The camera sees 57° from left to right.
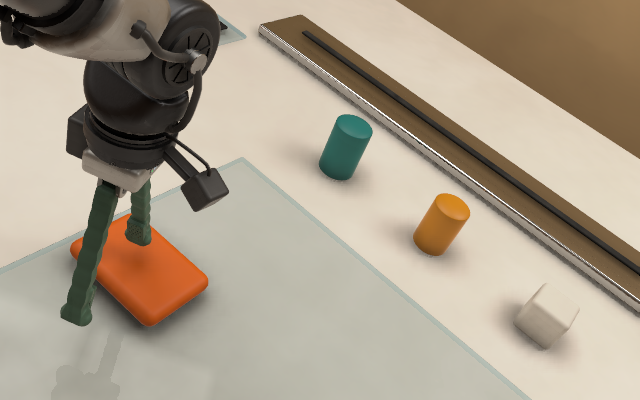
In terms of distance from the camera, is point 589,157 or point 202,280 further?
point 589,157

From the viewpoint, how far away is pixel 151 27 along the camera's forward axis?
34.5 centimetres

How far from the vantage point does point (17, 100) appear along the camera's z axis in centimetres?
78.7

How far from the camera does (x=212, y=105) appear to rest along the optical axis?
0.92 m

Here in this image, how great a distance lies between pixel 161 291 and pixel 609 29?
137.8 cm

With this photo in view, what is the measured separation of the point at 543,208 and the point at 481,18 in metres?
0.90

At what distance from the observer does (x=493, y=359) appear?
0.73 m

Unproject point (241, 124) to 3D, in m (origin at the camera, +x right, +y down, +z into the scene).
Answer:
(-0.120, -0.116, 0.910)

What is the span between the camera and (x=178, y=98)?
42.0 centimetres

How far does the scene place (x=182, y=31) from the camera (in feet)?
1.23

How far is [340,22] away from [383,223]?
610mm

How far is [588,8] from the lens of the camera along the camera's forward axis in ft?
4.99

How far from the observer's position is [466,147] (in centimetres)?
102.2

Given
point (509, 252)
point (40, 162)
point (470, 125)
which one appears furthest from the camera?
point (470, 125)

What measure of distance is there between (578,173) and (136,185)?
3.102ft

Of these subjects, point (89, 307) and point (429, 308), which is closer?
point (89, 307)

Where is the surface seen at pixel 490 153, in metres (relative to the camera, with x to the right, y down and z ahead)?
(0.301, -0.082, 1.048)

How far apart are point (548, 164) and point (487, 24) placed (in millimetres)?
707

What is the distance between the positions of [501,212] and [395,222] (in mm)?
215

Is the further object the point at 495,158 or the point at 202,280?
the point at 495,158

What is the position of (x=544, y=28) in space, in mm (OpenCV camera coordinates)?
(607, -463, 1604)

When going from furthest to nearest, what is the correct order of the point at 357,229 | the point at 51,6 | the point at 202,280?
the point at 357,229, the point at 202,280, the point at 51,6

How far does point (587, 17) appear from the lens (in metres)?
1.53
